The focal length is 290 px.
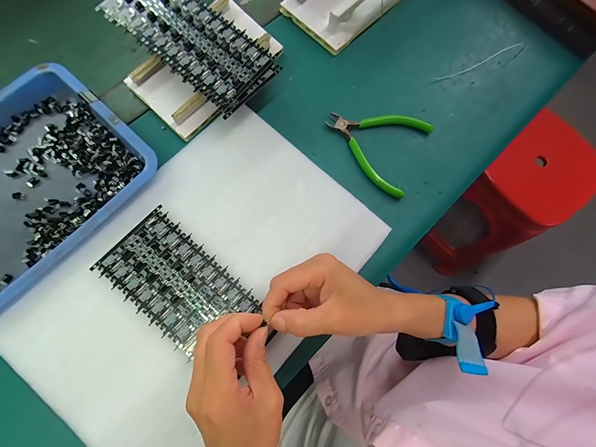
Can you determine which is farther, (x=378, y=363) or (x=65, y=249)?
(x=378, y=363)

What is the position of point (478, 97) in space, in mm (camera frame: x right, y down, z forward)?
(215, -150, 344)

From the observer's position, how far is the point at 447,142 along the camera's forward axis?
0.343m

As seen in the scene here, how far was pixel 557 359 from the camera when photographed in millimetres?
235

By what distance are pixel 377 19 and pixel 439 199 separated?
228mm

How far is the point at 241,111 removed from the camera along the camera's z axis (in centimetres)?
31.6

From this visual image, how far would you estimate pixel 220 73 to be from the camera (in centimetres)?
28.1

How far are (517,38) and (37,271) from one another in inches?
23.39

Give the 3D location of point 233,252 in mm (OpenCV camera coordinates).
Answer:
(-62, 28, 278)

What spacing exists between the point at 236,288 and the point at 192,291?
0.040 meters

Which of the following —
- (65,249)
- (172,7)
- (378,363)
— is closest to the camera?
(65,249)

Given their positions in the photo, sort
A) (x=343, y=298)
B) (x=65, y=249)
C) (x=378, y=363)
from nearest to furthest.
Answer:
(x=343, y=298), (x=65, y=249), (x=378, y=363)

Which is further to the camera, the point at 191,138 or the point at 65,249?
the point at 191,138

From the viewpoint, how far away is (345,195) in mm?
301

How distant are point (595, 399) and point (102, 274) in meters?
0.376

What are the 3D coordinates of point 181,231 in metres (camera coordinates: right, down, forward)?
(-0.112, 0.007, 0.277)

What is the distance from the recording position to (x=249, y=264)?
277 mm

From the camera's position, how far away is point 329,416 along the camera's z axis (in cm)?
35.0

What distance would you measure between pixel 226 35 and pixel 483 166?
316 millimetres

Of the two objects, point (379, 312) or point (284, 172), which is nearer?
point (379, 312)

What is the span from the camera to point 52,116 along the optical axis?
1.011ft

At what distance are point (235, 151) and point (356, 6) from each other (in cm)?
22.1

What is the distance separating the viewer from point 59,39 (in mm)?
350
